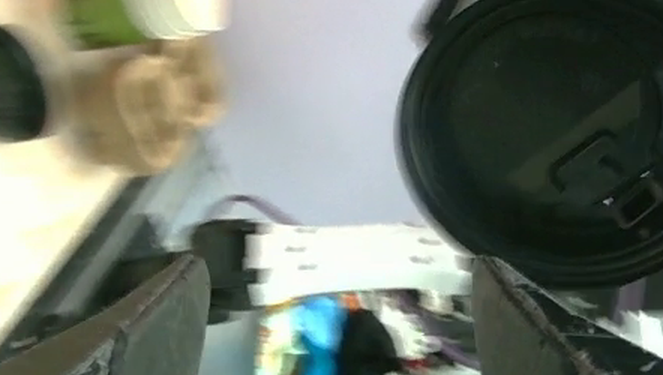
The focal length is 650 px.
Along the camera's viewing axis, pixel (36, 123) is 0.52 meters out.
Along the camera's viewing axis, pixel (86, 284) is 0.58 meters out.
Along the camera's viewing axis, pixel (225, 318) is 0.59 meters out.
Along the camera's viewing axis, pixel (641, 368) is 0.08 meters out.
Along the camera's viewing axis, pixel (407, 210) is 0.94 meters out.
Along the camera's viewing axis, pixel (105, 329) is 0.10 meters out.
